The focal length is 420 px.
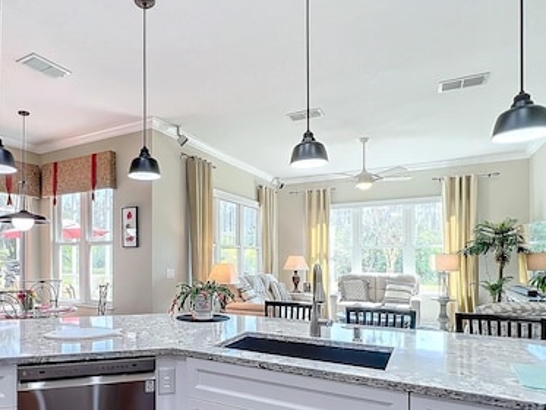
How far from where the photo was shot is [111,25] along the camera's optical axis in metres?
3.03

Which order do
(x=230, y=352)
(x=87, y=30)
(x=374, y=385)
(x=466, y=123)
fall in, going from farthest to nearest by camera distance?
(x=466, y=123)
(x=87, y=30)
(x=230, y=352)
(x=374, y=385)

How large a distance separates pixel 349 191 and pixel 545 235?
3.70m

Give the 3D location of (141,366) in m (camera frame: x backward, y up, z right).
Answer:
(-1.87, -0.79, -0.64)

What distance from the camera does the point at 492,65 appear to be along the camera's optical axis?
428 cm

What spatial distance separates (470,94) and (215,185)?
3535 mm

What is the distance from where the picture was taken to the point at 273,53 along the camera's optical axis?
12.1ft

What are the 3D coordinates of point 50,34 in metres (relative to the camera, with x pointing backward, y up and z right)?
(-3.05, 1.27, -1.68)

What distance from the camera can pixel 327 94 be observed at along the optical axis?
183 inches

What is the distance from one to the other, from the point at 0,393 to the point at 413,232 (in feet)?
25.6

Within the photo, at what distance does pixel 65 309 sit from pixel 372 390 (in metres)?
4.39

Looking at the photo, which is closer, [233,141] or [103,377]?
[103,377]

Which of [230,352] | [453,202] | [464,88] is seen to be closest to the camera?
[230,352]

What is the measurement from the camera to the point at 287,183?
9.19 meters

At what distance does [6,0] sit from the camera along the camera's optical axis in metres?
2.61

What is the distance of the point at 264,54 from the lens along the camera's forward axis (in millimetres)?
3700

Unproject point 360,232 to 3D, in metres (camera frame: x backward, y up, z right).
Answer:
(-8.74, -0.59, 1.65)

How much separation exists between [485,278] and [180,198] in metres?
5.39

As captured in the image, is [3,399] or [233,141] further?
[233,141]

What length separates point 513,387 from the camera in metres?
1.47

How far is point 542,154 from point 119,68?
6.17 m

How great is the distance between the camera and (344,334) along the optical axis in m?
2.31

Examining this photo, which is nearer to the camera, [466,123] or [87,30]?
[87,30]
